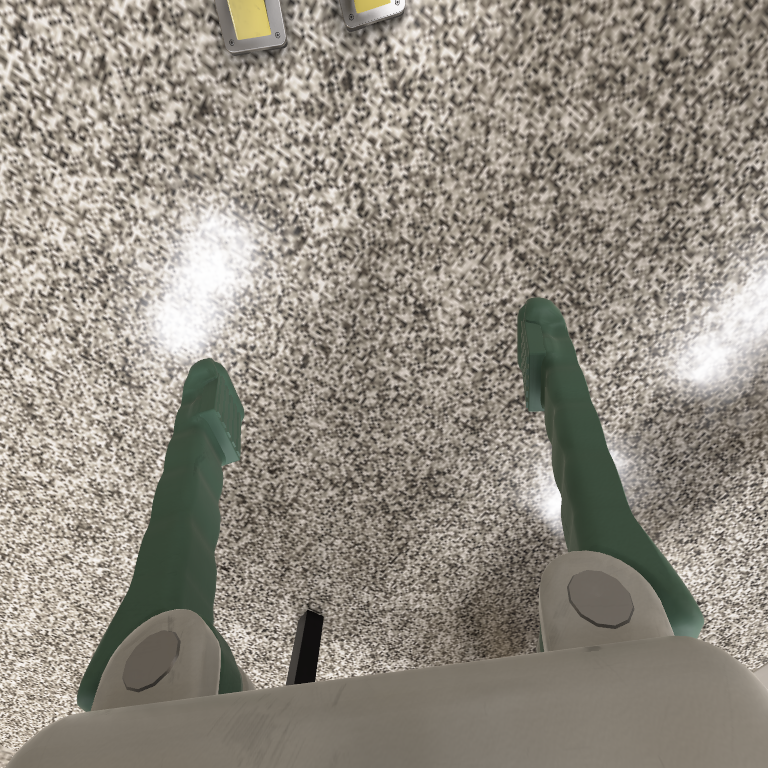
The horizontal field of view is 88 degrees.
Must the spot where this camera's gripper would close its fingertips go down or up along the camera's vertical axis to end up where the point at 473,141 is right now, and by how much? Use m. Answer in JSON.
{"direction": "up", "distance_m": 0.451}

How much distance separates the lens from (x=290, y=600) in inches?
47.99

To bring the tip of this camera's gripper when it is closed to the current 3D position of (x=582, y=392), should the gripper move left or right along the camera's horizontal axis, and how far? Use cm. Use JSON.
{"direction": "right", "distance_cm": 6.2}

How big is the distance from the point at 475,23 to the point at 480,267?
41.1 centimetres

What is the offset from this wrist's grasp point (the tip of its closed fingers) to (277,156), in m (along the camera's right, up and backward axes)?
(-0.199, 0.426, -0.583)

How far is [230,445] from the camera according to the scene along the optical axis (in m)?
0.149

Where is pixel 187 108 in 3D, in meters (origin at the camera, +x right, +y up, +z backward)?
(-0.361, 0.506, -0.727)

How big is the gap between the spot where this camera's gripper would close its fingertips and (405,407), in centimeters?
79.8

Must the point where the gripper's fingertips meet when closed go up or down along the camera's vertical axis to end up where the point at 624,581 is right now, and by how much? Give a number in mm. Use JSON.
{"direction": "down", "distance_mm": 43}

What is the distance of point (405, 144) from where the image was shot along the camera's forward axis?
2.475ft

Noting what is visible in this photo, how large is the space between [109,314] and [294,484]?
586mm

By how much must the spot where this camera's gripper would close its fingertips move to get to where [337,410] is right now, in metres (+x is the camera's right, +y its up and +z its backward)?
(-0.109, -0.075, -0.794)

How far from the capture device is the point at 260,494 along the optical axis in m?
1.064

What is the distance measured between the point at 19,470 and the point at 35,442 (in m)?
0.108

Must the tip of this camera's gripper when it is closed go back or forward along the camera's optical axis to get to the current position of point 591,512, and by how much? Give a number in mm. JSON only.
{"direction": "back", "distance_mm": 96}

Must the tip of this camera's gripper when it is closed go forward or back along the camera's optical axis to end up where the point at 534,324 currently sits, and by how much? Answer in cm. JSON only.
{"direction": "back", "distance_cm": 2.6}

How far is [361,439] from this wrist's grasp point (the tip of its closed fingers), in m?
0.841

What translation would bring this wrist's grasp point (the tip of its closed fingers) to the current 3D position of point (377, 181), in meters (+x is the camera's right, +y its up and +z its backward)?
(-0.008, 0.388, -0.602)

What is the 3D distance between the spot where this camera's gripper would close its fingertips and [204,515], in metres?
0.092

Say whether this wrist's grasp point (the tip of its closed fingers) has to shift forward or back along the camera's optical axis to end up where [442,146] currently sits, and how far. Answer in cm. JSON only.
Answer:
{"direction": "forward", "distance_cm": 58.0}
